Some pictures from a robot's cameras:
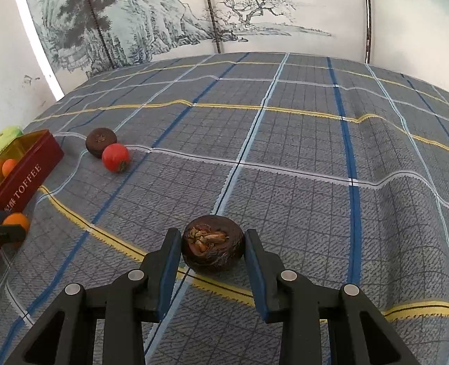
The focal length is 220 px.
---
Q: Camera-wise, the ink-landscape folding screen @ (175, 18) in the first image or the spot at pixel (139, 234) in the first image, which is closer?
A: The spot at pixel (139, 234) in the first image is closer.
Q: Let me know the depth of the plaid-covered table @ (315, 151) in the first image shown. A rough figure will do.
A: The depth is 20 centimeters.
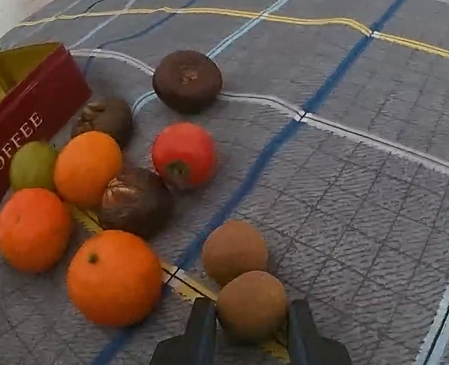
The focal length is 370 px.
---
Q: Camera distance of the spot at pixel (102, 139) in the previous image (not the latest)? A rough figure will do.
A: It's roughly 23 centimeters from the lens.
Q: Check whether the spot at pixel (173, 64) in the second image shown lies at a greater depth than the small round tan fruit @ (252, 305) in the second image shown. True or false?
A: true
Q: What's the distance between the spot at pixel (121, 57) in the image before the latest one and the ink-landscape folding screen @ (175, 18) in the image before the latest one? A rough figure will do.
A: That's roughly 31 centimeters.
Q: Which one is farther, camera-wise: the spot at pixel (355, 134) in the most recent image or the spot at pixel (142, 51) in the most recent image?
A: It's the spot at pixel (142, 51) in the most recent image.
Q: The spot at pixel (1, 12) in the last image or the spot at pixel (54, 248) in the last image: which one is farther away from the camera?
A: My answer is the spot at pixel (1, 12) in the last image.
